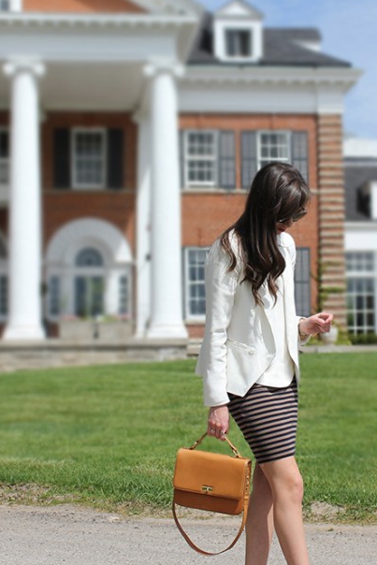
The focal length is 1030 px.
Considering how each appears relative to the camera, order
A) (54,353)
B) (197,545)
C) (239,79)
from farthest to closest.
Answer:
(239,79)
(54,353)
(197,545)

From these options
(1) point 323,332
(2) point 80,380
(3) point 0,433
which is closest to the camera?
(1) point 323,332

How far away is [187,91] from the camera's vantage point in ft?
101

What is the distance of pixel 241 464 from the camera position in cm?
469

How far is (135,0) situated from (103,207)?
23.5 feet

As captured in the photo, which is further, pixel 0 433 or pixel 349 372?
pixel 349 372

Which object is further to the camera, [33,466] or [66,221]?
[66,221]

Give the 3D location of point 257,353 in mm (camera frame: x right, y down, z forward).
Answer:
(312, 318, 4703)

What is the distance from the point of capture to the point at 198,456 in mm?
4777

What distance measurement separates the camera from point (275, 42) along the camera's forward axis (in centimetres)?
3378

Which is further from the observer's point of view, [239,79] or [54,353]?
[239,79]

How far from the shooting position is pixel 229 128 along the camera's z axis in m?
30.3

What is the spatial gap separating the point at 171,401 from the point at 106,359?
1372cm

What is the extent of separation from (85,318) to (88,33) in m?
7.92

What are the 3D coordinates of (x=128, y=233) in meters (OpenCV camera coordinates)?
(-1.83, -1.50, 31.58)

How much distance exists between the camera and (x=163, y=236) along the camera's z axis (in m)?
26.4

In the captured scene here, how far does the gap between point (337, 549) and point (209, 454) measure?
77.8 inches

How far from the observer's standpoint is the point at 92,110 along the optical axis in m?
31.7

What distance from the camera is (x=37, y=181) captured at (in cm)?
2697

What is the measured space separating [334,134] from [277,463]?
87.7ft

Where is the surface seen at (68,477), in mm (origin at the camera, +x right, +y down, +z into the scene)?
(-966, 1570, 8470)

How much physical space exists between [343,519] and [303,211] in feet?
10.4

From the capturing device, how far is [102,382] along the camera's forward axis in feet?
51.5
